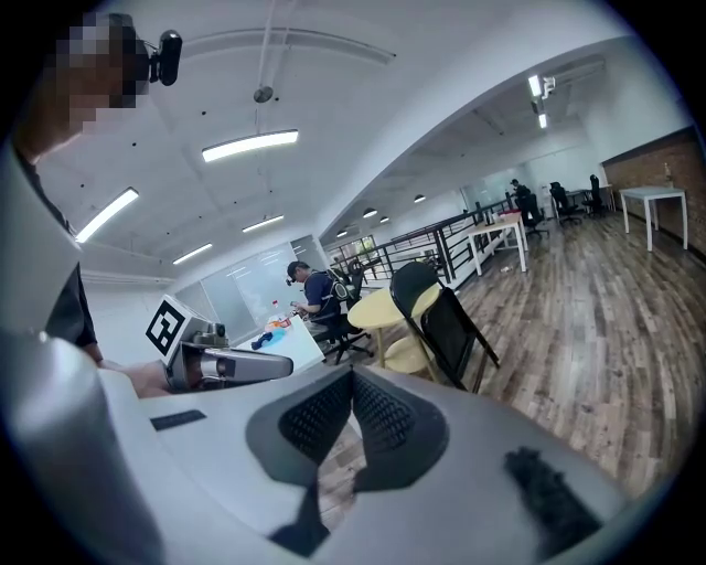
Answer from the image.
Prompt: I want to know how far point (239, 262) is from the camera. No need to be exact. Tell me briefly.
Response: In this image, the depth of point (239, 262) is roughly 15 ft.

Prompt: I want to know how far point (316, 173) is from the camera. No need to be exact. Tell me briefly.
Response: In this image, the depth of point (316, 173) is roughly 13 ft.

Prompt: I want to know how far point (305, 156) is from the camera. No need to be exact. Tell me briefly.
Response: In this image, the depth of point (305, 156) is roughly 11 ft.

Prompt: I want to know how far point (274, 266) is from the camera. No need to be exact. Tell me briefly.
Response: In this image, the depth of point (274, 266) is roughly 17 ft.

